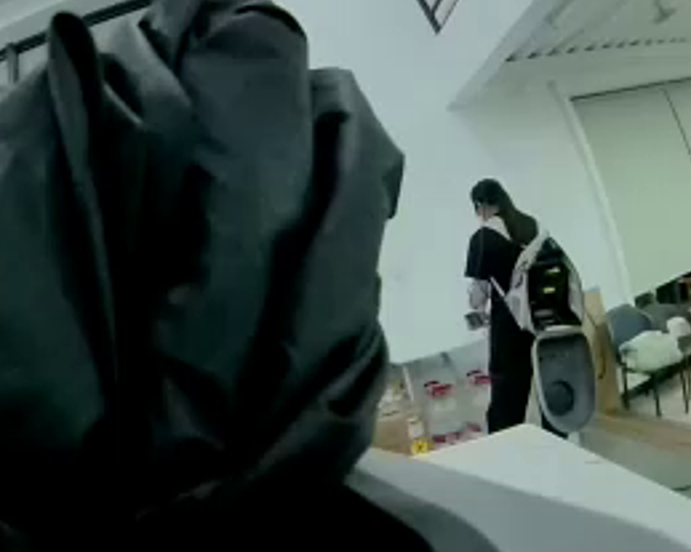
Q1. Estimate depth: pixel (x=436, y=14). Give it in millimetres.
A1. About 3181 mm from the camera.

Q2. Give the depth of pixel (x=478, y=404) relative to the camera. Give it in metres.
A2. Roughly 2.583 m from the viewpoint.

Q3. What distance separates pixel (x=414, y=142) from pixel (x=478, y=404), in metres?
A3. They're about 1.882 m apart.

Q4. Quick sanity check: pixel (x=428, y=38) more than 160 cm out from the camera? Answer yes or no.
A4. yes

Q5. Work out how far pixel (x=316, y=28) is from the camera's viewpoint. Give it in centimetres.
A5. Somewhere near 317.6 cm.

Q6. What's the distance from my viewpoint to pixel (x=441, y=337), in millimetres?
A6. It's 2970 mm away.

